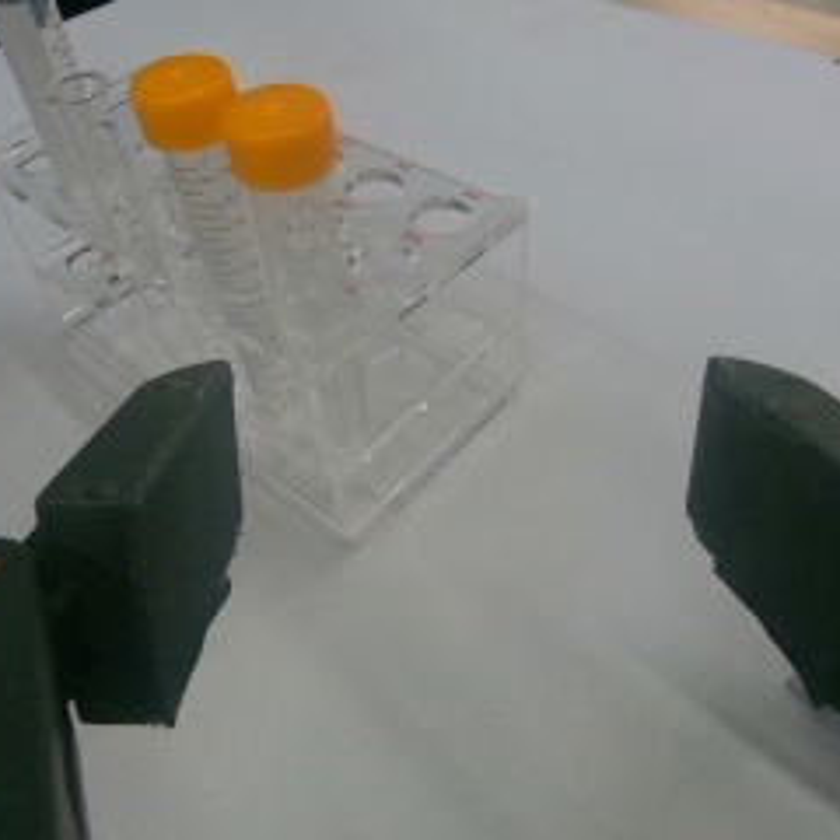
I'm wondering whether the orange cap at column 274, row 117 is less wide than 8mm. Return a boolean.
False
